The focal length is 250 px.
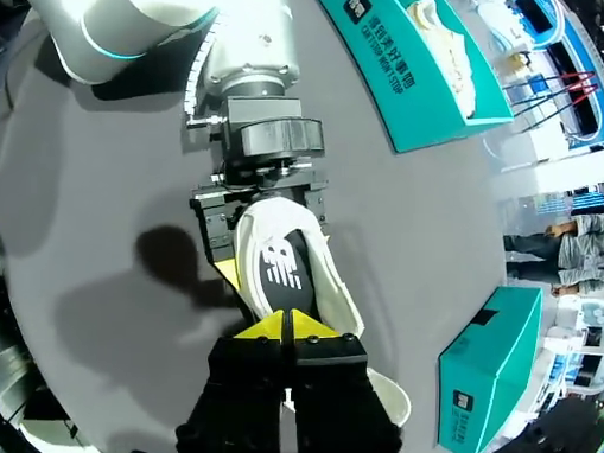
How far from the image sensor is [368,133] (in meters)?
0.360

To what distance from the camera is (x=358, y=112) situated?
1.172 feet

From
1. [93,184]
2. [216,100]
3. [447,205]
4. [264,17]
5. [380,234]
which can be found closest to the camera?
[264,17]

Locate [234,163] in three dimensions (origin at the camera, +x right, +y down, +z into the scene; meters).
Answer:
(-0.054, -0.051, 0.191)

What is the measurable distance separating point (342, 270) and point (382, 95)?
282 mm

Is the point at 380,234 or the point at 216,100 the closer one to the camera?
the point at 216,100

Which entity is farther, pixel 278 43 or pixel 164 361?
pixel 164 361

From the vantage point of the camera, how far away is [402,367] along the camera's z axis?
1.185 feet

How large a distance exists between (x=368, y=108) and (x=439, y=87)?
0.131m

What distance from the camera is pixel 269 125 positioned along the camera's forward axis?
0.159 m

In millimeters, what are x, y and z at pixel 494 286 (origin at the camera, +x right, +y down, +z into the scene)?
(505, 157, 502)

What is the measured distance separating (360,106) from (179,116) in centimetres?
26.8

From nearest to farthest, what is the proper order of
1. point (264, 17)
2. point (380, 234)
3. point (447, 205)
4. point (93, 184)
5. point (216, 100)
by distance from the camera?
point (264, 17)
point (93, 184)
point (216, 100)
point (380, 234)
point (447, 205)

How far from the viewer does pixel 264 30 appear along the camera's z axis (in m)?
0.172

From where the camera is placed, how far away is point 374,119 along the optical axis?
369 mm

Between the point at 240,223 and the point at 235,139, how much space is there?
69 millimetres

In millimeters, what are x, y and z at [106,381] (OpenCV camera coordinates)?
(-236, 195, 193)

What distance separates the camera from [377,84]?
13.81 inches

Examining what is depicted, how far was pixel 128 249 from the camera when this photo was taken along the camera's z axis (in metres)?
0.225

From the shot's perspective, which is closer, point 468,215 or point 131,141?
point 131,141

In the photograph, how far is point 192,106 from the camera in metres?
0.195

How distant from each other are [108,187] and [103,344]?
0.606ft

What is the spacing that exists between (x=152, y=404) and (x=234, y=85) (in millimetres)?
374
